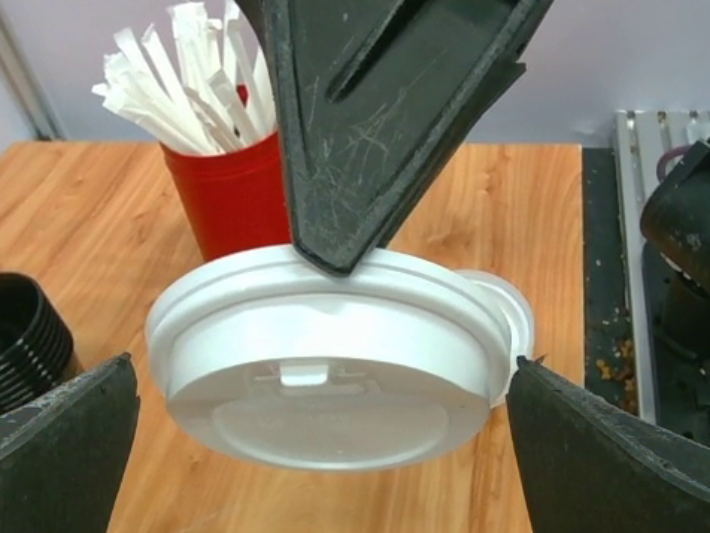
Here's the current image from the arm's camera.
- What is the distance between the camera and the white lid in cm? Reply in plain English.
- Measured from the camera, the white lid is 13 centimeters away.
